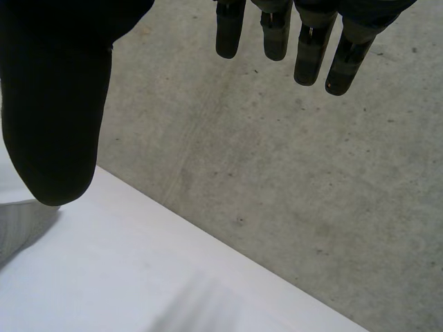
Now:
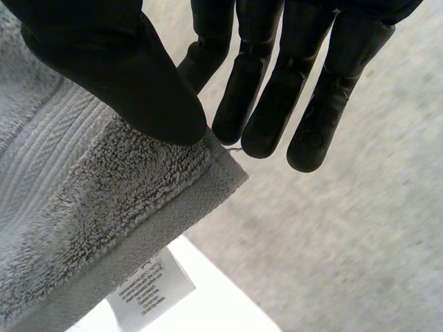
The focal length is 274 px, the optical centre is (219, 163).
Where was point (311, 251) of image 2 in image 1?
[397, 245]
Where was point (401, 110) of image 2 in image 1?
out of view
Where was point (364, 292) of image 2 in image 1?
out of view
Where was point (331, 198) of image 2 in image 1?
[405, 183]
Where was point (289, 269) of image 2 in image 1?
[377, 270]
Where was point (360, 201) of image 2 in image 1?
[438, 180]
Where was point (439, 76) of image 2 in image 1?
out of view
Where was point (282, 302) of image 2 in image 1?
[378, 309]
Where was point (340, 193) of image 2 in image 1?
[413, 176]
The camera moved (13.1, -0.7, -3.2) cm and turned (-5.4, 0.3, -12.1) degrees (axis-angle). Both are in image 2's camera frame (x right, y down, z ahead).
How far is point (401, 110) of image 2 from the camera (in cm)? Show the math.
Same point in image 1: out of view, so can't triangulate
Depth by eye: about 57.1 cm
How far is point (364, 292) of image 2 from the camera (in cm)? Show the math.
Same point in image 1: out of view, so can't triangulate
Depth by eye: about 62.7 cm
